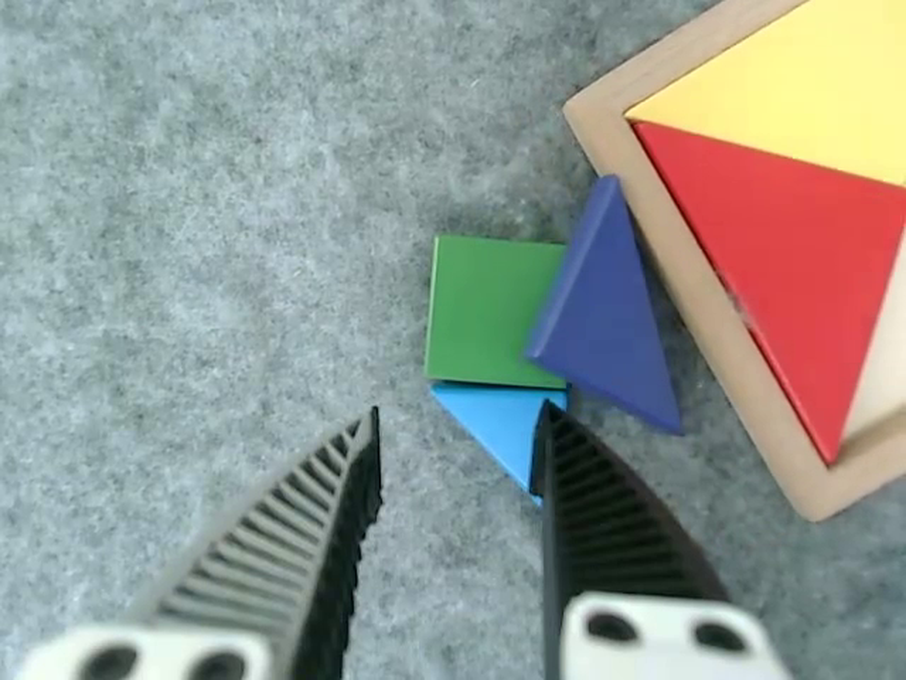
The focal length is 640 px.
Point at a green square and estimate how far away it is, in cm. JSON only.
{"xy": [491, 284], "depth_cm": 15.3}
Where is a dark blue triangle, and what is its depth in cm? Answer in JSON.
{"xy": [596, 339], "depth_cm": 14.6}
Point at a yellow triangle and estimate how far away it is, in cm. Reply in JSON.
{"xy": [810, 91], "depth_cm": 14.6}
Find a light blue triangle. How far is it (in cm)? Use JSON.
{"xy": [499, 417], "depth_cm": 15.5}
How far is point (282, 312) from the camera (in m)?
0.171
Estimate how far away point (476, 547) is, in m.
0.166
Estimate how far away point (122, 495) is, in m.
0.175
